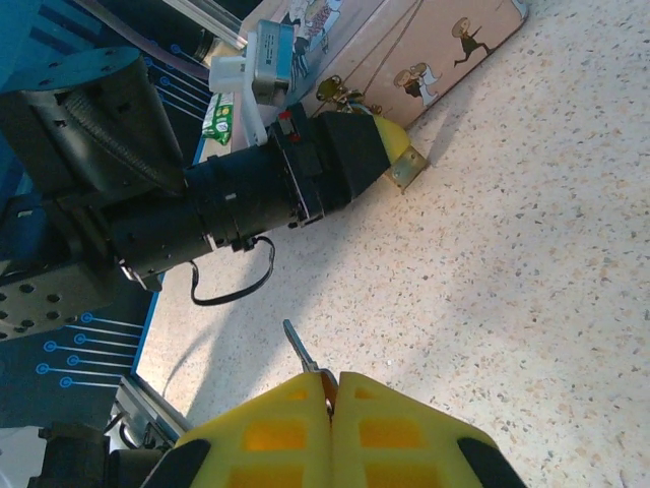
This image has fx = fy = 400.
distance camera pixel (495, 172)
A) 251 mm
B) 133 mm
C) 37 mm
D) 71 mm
A)
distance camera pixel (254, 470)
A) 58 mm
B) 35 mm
A)
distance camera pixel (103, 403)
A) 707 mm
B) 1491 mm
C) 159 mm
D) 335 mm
A)
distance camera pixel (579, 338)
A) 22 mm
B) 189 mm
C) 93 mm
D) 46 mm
B)
